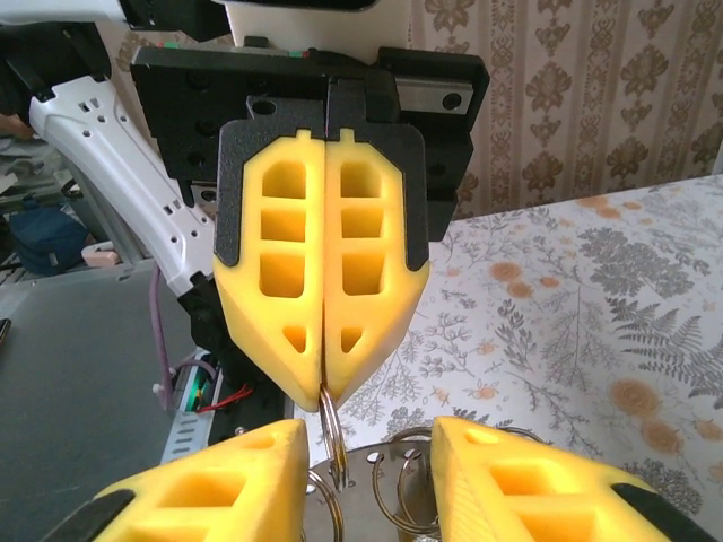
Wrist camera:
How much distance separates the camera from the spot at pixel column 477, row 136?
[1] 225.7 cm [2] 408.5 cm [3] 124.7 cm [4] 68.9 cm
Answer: [4] 68.9 cm
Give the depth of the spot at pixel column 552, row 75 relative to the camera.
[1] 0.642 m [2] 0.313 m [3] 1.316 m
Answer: [1] 0.642 m
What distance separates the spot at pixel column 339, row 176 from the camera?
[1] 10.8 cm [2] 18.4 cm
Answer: [1] 10.8 cm
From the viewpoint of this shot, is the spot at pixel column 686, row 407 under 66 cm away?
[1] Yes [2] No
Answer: [1] Yes
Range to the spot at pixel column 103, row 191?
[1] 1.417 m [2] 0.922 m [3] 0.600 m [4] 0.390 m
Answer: [4] 0.390 m
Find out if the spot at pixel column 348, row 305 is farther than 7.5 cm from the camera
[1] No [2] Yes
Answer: [2] Yes
